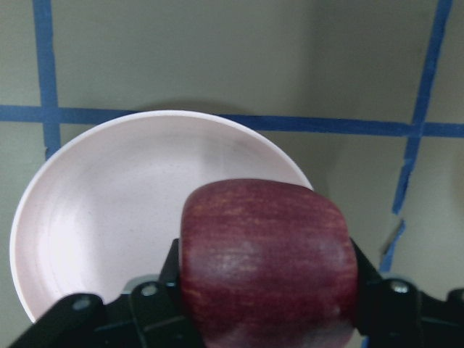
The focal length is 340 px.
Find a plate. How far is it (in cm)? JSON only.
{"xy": [101, 210], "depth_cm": 21.9}
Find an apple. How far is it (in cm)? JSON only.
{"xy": [268, 261], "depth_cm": 12.1}
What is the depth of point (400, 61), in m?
0.217
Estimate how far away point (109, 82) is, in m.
0.203
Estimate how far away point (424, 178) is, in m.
0.243
